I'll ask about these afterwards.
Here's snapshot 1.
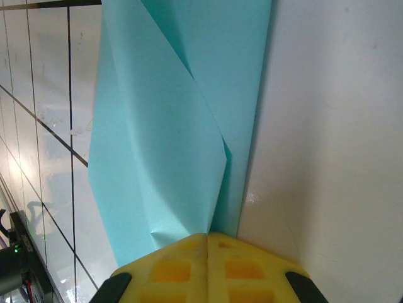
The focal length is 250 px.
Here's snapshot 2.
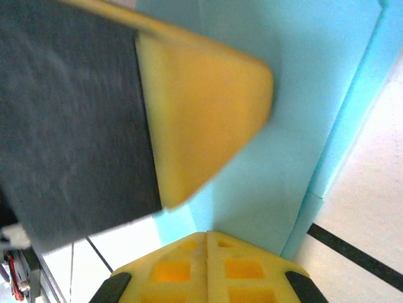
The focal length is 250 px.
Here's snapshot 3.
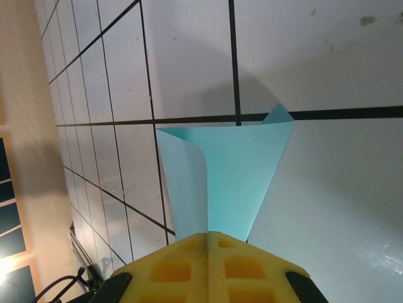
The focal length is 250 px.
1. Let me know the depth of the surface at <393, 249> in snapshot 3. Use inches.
3.6 inches
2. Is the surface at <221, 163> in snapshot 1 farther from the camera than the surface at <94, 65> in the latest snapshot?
no
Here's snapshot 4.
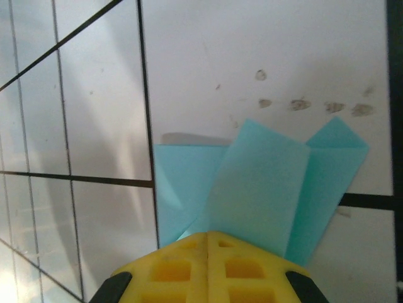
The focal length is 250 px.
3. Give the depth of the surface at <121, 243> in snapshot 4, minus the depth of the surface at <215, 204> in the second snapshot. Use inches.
2.4 inches
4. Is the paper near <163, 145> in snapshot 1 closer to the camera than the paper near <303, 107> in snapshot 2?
no
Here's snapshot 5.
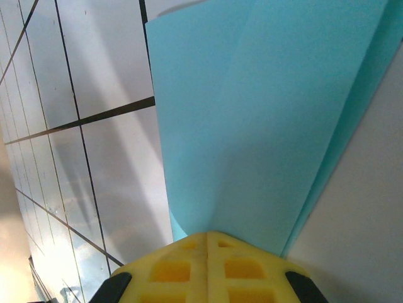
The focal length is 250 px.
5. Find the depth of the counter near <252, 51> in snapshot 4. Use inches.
3.4 inches
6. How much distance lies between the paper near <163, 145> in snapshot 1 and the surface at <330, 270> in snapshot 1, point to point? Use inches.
2.6 inches
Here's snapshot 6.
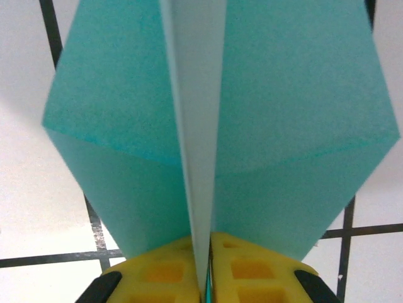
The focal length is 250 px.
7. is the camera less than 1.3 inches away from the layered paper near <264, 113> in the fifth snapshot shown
no
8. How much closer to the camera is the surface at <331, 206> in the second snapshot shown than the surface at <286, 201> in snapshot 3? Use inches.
2.3 inches
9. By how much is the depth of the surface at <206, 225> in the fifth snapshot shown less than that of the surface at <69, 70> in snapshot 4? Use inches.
3.3 inches
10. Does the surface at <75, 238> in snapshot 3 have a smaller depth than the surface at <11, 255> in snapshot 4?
no
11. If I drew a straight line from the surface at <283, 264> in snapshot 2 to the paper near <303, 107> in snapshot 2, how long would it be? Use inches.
1.7 inches
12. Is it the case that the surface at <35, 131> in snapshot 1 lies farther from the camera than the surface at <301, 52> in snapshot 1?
yes
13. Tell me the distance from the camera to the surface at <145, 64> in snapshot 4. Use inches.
4.9 inches
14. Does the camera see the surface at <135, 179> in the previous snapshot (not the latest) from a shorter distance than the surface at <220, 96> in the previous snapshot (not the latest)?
no
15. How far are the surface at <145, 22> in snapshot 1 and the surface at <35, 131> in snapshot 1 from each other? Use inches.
9.0 inches
